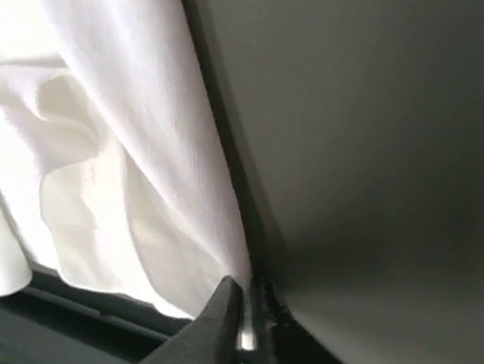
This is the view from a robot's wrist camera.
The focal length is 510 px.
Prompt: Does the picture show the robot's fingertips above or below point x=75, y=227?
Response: below

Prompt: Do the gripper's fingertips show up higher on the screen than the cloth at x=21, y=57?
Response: no

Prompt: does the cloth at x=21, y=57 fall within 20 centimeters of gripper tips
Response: yes

